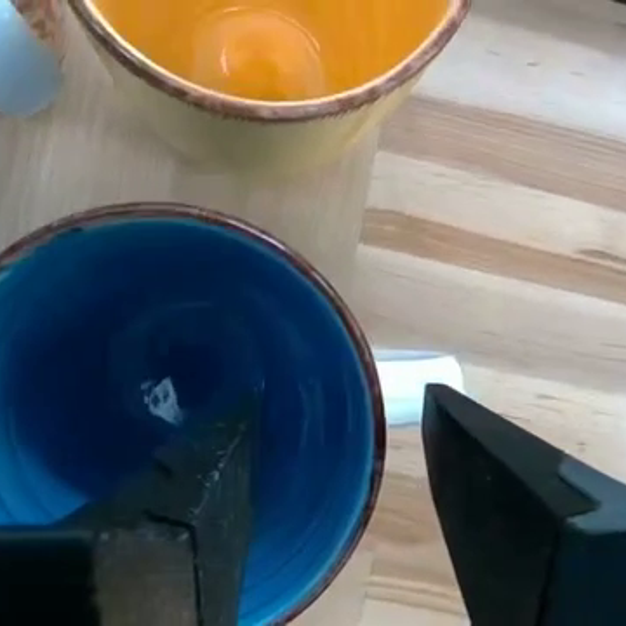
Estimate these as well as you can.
Report the horizontal and vertical correction that brings the gripper in line with the yellow-orange mug at pixel (266, 63). Use m. Round it.

Left by 0.02 m; up by 0.07 m.

What distance along the pointing axis separates the jaws from the yellow-orange mug at pixel (266, 63), in m? Round it.

About 0.14 m.

